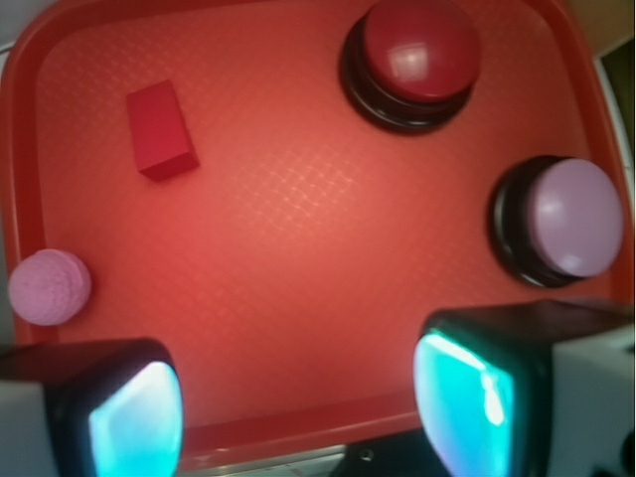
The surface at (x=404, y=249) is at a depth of 204 mm.
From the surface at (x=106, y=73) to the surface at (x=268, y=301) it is 176 mm.
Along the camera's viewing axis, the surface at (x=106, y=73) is 196 mm out.
